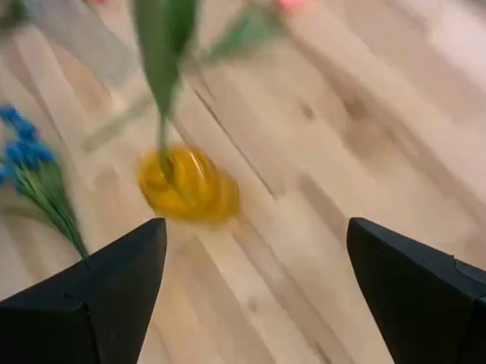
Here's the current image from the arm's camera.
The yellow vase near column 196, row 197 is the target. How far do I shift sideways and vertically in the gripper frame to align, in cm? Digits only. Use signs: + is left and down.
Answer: (+4, +5)
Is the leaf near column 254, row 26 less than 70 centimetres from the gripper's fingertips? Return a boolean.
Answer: True
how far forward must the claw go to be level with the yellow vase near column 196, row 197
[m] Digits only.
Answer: 0.14
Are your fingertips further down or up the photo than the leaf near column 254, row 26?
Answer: Down
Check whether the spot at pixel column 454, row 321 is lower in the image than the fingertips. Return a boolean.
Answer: True
